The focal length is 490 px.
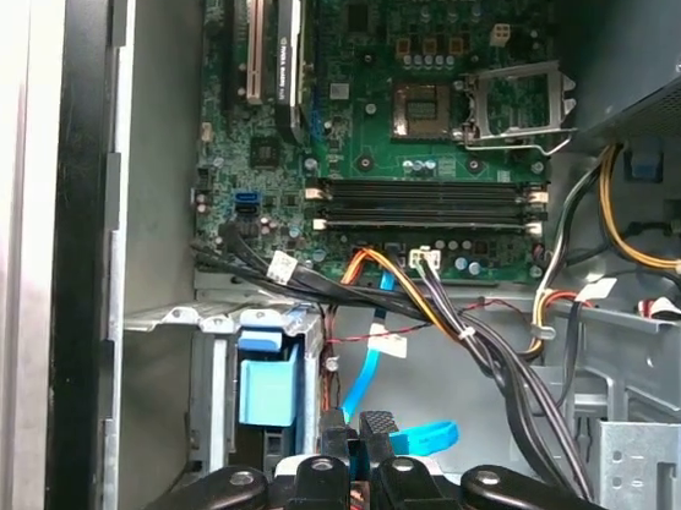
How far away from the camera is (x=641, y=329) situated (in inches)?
8.44

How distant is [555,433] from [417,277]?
120 millimetres

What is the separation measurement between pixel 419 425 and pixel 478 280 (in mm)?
114

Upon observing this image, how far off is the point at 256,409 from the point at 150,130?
16.7 centimetres

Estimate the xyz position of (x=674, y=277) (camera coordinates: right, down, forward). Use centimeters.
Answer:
(21.9, 1.4, 32.4)

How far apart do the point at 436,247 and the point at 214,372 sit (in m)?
0.18

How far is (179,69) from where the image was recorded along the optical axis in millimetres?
306

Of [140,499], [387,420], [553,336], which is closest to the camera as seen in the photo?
[387,420]

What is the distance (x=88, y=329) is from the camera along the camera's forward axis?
7.36 inches

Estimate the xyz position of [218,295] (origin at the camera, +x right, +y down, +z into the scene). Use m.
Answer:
(-0.088, 0.029, 0.347)

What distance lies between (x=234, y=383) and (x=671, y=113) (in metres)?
0.26

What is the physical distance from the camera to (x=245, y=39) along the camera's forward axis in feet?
1.12

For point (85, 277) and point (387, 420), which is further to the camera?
point (85, 277)

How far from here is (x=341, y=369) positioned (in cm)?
35.3

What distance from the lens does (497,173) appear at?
13.32 inches

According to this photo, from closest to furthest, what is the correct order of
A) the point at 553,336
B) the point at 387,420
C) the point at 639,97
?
the point at 387,420 < the point at 639,97 < the point at 553,336

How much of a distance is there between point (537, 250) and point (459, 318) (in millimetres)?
83

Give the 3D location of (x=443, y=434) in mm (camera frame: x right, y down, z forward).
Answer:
(43, 75, 203)

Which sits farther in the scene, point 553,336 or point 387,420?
point 553,336

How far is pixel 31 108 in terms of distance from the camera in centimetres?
37.1

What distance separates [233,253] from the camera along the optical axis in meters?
0.30

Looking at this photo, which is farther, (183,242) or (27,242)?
(27,242)

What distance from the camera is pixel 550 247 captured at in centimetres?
34.0
